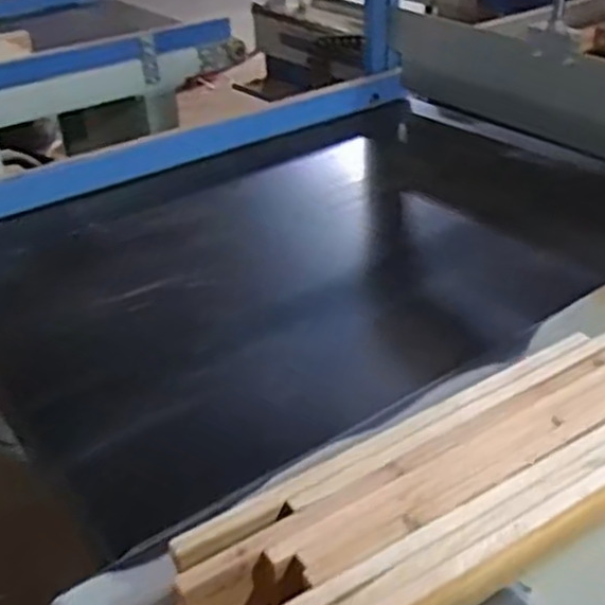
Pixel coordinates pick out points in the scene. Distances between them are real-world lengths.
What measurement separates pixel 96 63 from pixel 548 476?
1.78m

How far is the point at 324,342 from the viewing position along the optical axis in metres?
1.05

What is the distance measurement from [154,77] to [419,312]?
139.4cm

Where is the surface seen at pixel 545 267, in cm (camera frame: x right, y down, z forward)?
(35.8, -5.2, 115.6)

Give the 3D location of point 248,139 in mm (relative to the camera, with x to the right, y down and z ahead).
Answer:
(-108, -329, 1593)

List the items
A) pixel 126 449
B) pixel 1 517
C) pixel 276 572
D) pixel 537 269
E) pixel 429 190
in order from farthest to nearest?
pixel 1 517, pixel 429 190, pixel 537 269, pixel 126 449, pixel 276 572

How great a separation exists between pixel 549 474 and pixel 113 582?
405mm

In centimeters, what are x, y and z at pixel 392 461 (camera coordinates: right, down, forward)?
(8.4, 14.8, 73.0)

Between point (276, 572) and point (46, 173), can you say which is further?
point (46, 173)

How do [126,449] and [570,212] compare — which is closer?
[126,449]

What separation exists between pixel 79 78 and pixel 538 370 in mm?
1660

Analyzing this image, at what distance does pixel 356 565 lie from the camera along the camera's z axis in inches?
25.14

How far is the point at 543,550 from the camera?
67.9 centimetres

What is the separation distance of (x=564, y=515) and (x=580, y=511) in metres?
0.02

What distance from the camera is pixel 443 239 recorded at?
3.954ft

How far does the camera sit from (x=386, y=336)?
3.472 ft

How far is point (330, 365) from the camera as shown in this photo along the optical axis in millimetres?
1026

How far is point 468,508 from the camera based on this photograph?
2.237 ft

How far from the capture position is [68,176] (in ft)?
4.65

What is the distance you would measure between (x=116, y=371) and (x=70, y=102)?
1.32m

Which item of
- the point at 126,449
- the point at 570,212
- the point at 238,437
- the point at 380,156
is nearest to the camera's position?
the point at 126,449

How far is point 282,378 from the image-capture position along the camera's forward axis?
101.9 centimetres

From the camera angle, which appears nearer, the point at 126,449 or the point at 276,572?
the point at 276,572
